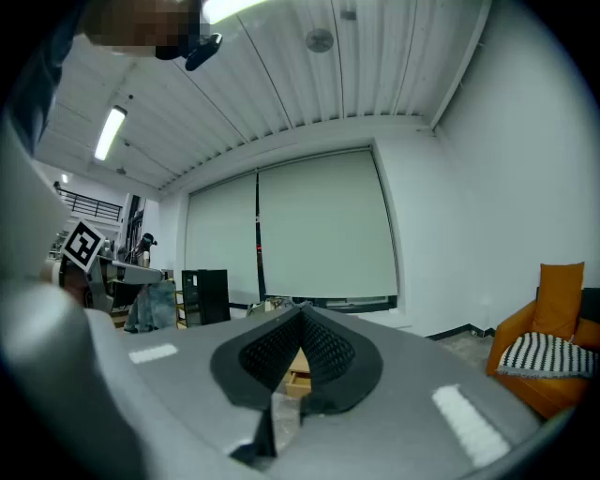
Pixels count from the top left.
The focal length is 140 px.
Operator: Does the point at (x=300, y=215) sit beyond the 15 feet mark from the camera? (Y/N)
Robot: N.
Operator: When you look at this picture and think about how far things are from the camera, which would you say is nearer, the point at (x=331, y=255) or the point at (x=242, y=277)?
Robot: point at (x=331, y=255)
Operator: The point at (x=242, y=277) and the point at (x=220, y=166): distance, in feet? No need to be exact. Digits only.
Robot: 6
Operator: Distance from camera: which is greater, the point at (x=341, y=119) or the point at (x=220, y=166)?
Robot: point at (x=220, y=166)
